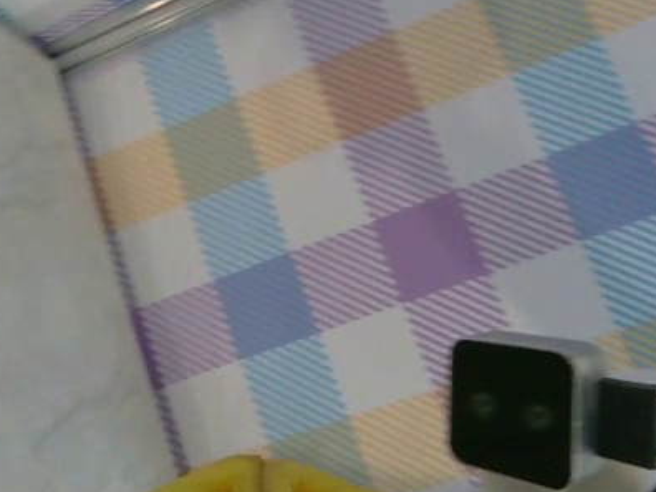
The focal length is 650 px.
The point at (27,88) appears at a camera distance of 22.9 inches.
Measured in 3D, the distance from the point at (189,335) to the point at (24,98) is 11.4 inches.
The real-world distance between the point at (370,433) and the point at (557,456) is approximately 19.1 inches.
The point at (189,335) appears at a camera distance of 26.9 inches.
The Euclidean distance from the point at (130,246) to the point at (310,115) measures 9.5 inches.
